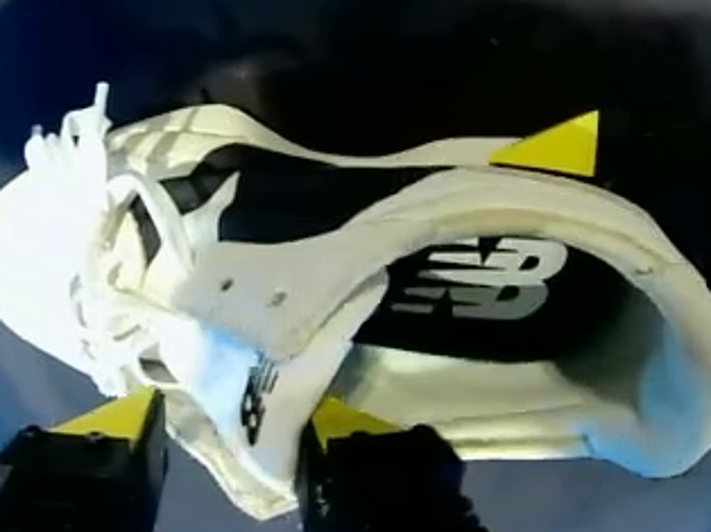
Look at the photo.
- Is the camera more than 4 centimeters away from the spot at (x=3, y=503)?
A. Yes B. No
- A
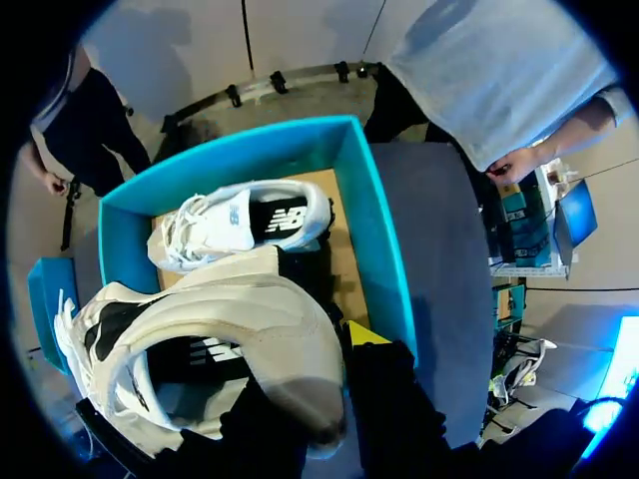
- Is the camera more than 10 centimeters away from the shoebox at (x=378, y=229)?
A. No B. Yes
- B
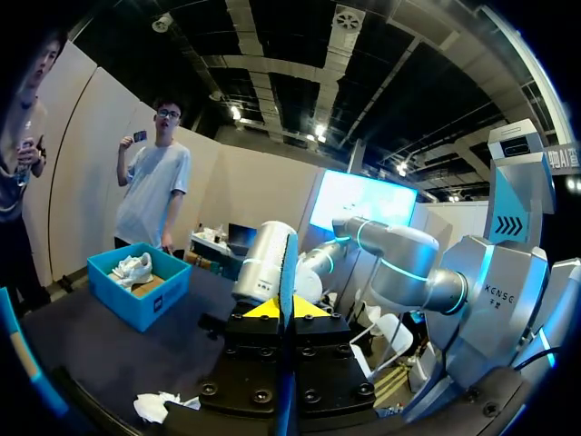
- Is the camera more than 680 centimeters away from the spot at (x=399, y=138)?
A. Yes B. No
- B
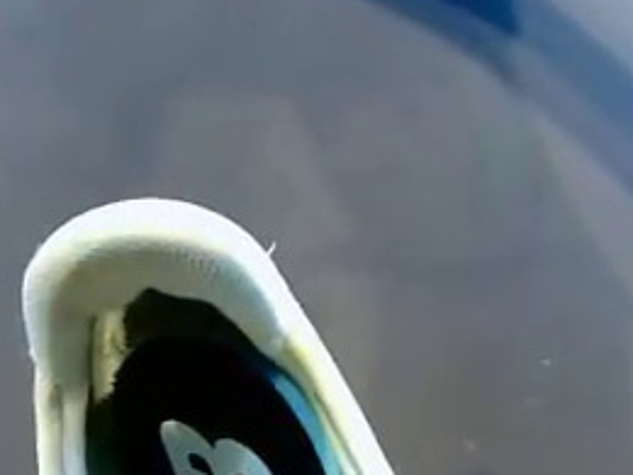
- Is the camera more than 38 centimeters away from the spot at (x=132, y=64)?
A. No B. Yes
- A
